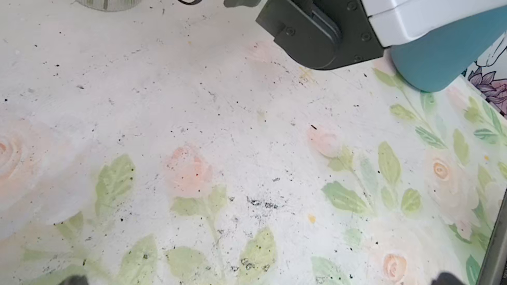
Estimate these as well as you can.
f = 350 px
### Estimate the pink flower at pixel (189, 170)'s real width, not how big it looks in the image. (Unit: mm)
About 40 millimetres

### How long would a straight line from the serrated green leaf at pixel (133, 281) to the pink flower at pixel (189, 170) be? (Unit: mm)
About 95 millimetres

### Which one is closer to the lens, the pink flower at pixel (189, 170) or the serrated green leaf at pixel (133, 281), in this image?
The serrated green leaf

